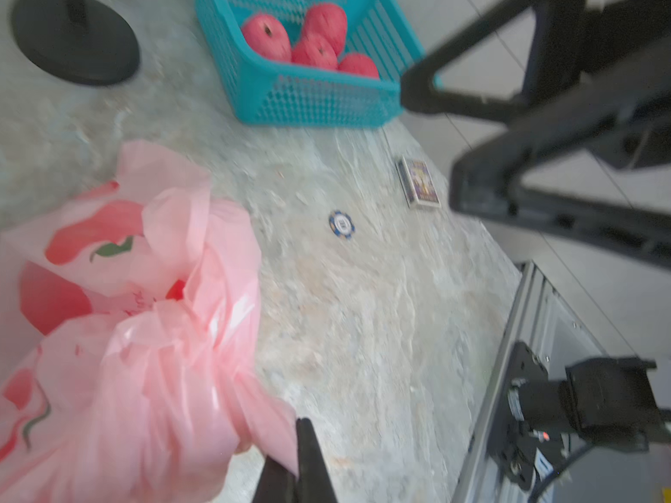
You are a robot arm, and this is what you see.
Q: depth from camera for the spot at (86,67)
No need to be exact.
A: Its depth is about 27 cm.
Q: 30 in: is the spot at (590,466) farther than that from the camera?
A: no
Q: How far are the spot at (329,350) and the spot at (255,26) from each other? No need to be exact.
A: My estimate is 37 cm.
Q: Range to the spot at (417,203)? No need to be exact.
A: I'd estimate 49 cm.
